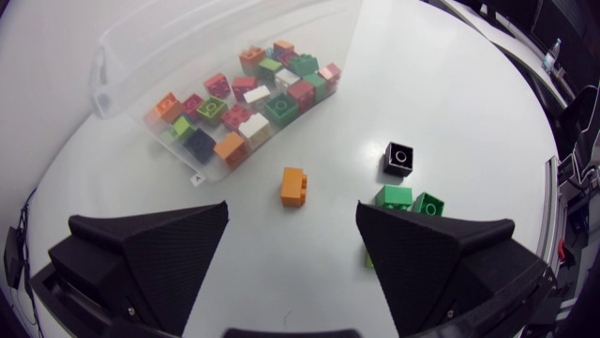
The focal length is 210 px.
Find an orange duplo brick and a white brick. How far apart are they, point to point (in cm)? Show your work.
Orange duplo brick: pixel (230, 148), depth ≈ 21.5 cm
White brick: pixel (255, 128), depth ≈ 22.4 cm
Difference across the image ≈ 3.4 cm
Depth difference = 22.4 - 21.5 = 0.9 cm
Total distance = √(difference across the image² + depth difference²) = √(3.4² + 0.9²) = 3.5 cm
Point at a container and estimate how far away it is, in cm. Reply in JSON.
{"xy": [190, 46], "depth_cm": 9.5}
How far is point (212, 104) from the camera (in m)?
0.153
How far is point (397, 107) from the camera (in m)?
0.286
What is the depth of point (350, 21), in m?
0.195
